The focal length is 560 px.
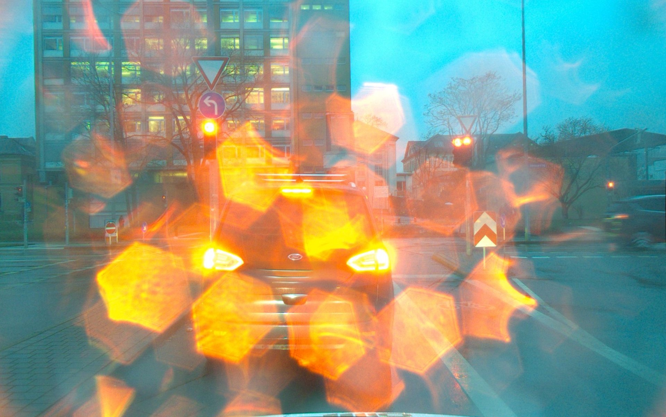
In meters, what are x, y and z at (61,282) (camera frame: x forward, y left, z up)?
(27.32, 13.49, -3.60)

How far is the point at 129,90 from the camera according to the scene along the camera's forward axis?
12.1m

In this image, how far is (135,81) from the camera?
473 inches

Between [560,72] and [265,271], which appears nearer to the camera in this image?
[265,271]

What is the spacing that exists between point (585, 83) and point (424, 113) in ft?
11.1

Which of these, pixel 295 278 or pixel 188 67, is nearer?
pixel 295 278

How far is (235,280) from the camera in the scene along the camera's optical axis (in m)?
4.63

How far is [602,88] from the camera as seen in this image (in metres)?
11.7

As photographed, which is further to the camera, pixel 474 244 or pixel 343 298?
pixel 474 244

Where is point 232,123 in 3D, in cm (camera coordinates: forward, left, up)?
(1267, 240, 175)

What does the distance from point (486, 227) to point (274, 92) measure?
5.54 m

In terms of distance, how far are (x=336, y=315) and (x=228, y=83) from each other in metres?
8.95

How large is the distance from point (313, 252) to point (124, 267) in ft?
85.5

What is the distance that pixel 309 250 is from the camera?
4717 mm

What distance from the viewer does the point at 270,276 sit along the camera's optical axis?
469cm

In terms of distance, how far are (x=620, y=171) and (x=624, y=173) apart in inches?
22.6

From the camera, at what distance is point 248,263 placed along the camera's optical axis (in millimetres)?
4699

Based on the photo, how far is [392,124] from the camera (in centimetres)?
1574

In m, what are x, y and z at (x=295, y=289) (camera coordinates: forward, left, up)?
(4.67, 0.36, -0.67)

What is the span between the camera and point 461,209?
41.4ft

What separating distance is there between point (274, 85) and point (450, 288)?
19.3 ft
